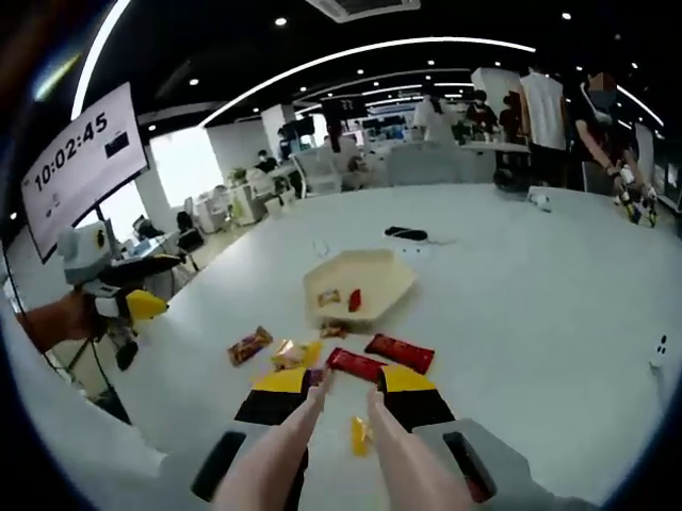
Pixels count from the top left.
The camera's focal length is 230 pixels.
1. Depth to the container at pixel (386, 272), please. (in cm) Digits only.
44.7
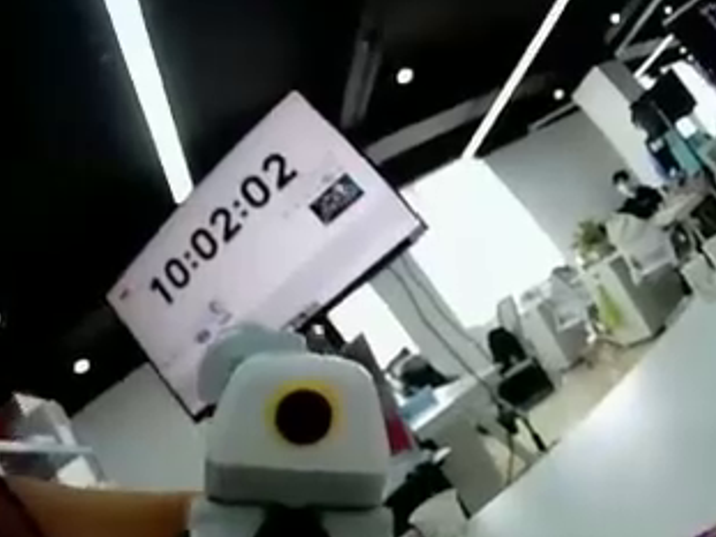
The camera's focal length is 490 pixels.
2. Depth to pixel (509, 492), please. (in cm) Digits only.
68.7
